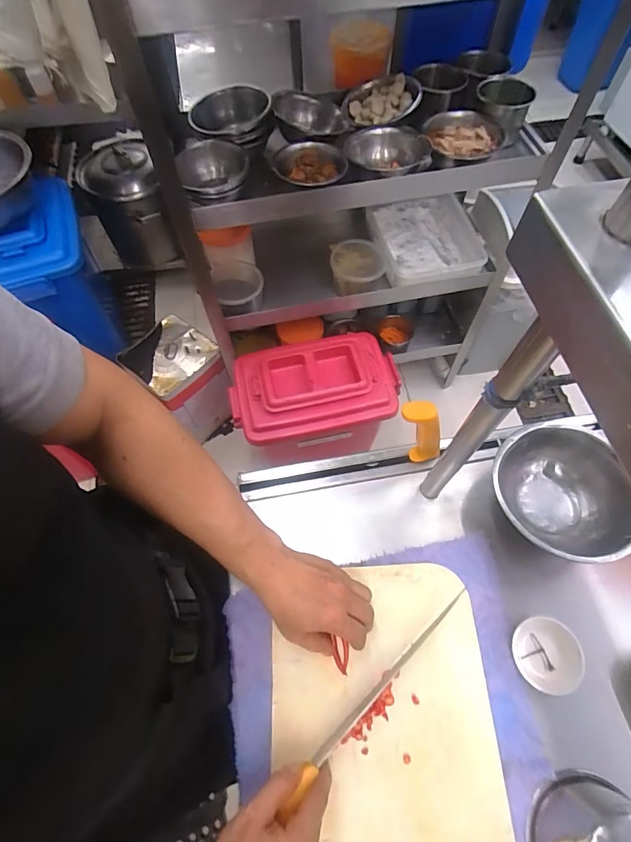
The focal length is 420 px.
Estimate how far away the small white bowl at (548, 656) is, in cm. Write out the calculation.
Opposite edges: (548, 617), (548, 695)
True span ≈ 8.6 cm
Span in pixels = 695 - 617 = 78 px
Distance from the camera = focal length * true span / span in pixels = 420 * 8.6 / 78 = 46.3 cm
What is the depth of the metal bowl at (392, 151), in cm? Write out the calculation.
Opposite edges: (343, 150), (431, 150)
True span ≈ 18.4 cm
Span in pixels = 431 - 343 = 88 px
Distance from the camera = focal length * true span / span in pixels = 420 * 18.4 / 88 = 87.8 cm
